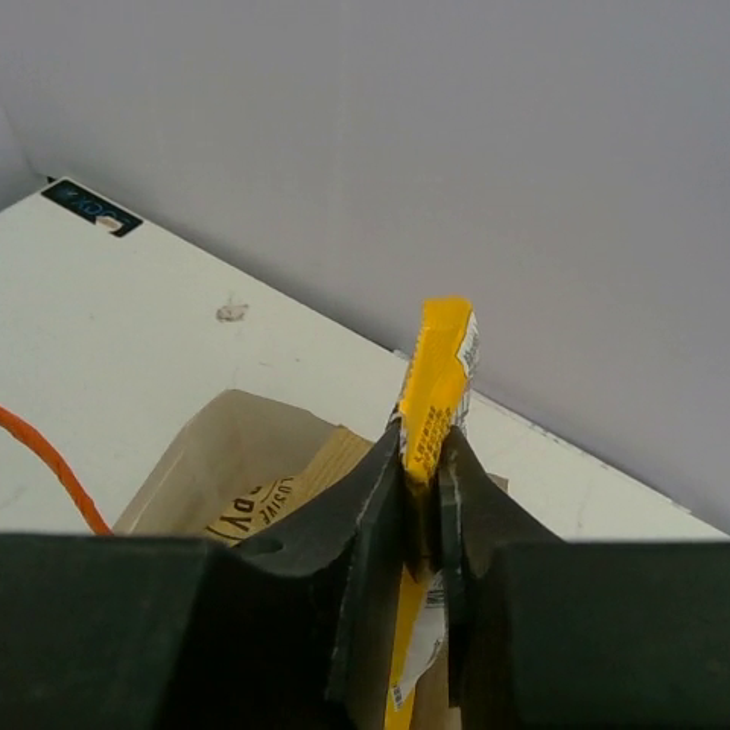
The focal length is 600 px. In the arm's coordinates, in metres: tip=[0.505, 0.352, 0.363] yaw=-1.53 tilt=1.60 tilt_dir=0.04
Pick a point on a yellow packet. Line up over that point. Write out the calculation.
Yellow packet: pixel (437, 373)
Going straight down, the gripper lands at: (423, 440)
Offset right in the picture ~ 0.000 m
Offset up in the picture ~ -0.001 m
Picture right, in the arm's axes = (cos(yaw), sin(yaw)) = (cos(-1.53), sin(-1.53)) = (0.041, -0.999)
Picture up, in the arm's axes = (-sin(yaw), cos(yaw)) = (0.999, 0.041)
Move = offset right * picture right + offset up * picture up = 0.000 * (0.041, -0.999) + (-0.001) * (0.999, 0.041) = (-0.001, 0.000) m
Target = tip + move = (0.505, 0.352) + (-0.001, 0.000) = (0.504, 0.352) m
Length of the move = sqrt((-0.001)**2 + 0.000**2) = 0.001 m
Already lined up (within 0.02 m)? 0.001 < 0.02, so yes
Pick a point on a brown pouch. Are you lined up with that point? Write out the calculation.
Brown pouch: pixel (274, 487)
Going straight down, the gripper lands at: (423, 440)
Offset right in the picture ~ -0.045 m
Offset up in the picture ~ 0.027 m (measured parallel to the ground, though from here the point appears below the landing spot)
Picture right, in the arm's axes = (cos(yaw), sin(yaw)) = (cos(-1.53), sin(-1.53)) = (0.041, -0.999)
Picture up, in the arm's axes = (-sin(yaw), cos(yaw)) = (0.999, 0.041)
Move = offset right * picture right + offset up * picture up = -0.045 * (0.041, -0.999) + 0.027 * (0.999, 0.041) = (0.025, 0.046) m
Target = tip + move = (0.505, 0.352) + (0.025, 0.046) = (0.530, 0.398) m
Length of the move = sqrt(0.025**2 + 0.046**2) = 0.052 m
Lined up (within 0.02 m)? 0.052 >= 0.02, so no
